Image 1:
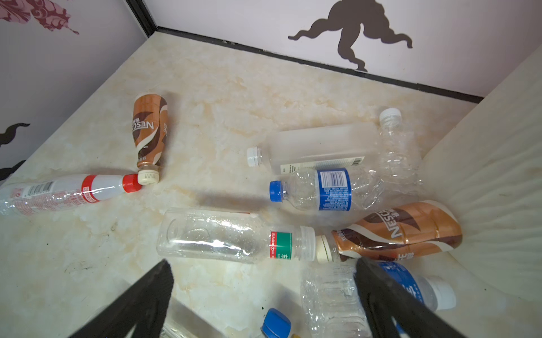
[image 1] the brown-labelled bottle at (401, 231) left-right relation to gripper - Right.
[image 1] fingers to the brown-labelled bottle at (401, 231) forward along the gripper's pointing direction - 4.0 inches.
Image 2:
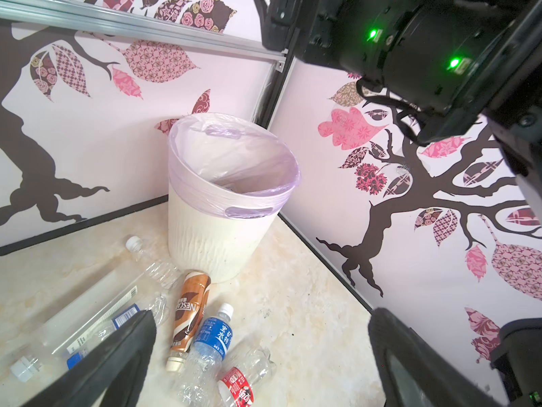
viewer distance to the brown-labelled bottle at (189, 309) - 17.5 inches.
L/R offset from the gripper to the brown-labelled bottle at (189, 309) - 5.3 inches to the left.
